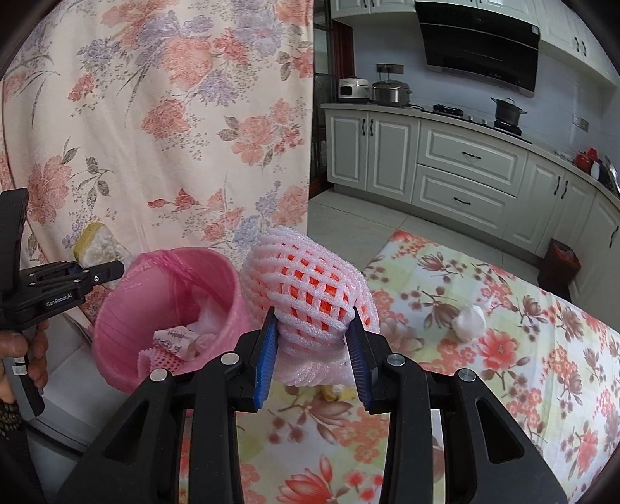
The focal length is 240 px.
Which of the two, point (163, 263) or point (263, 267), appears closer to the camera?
point (263, 267)

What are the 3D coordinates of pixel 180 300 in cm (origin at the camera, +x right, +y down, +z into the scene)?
(-24.3, 8.2, 39.2)

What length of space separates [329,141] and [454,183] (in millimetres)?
1014

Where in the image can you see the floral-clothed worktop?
(523,368)

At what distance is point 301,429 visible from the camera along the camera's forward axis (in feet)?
0.676

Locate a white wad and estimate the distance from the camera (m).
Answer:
[469,322], 0.245 m

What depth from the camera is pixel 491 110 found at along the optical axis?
1169 millimetres

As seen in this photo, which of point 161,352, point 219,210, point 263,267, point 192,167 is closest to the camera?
point 263,267

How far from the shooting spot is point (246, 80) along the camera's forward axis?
1.227 ft

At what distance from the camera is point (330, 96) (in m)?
1.869

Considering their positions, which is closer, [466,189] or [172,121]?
[172,121]

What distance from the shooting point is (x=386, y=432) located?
0.635 ft

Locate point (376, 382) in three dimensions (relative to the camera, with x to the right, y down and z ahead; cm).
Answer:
(2.1, 4.1, 6.8)

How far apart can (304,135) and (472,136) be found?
46.99 inches

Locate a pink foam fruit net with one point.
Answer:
(306, 287)

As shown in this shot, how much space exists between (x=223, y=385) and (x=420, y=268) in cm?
38.9

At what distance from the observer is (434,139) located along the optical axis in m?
1.249

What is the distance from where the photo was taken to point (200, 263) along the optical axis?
353 mm

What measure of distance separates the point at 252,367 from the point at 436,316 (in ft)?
1.021

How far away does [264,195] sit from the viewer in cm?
54.6
